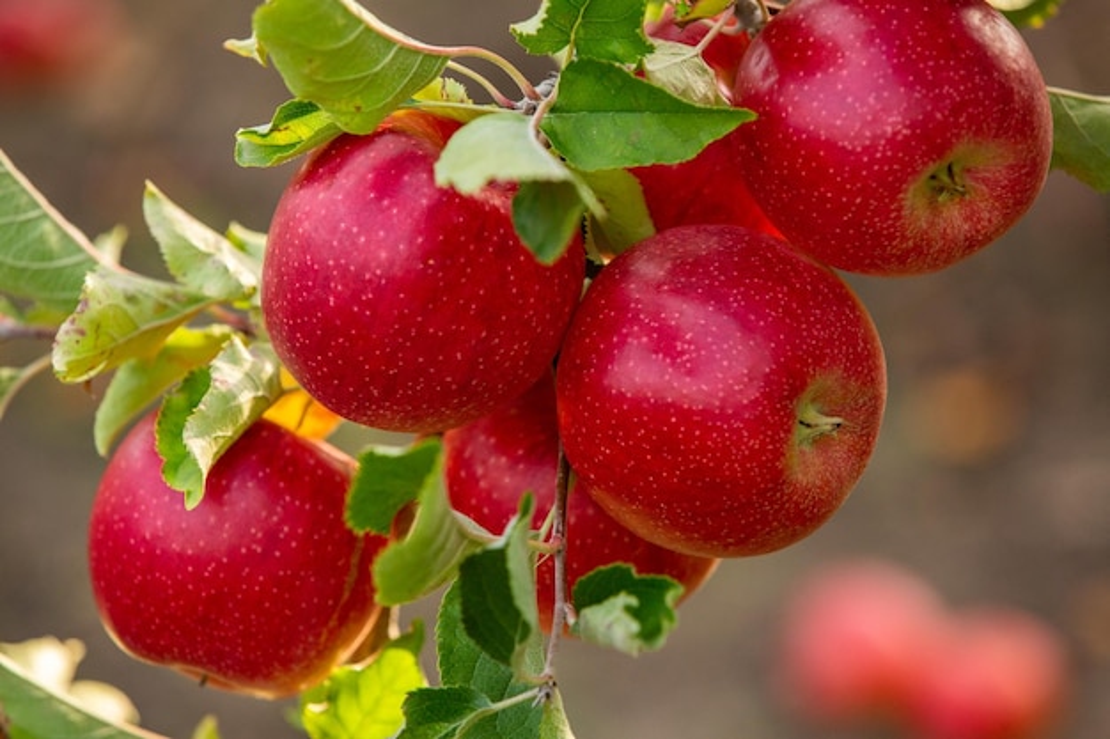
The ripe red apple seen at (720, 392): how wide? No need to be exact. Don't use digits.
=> seventy-nine millimetres
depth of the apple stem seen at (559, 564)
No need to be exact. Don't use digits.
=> four hundred ninety millimetres
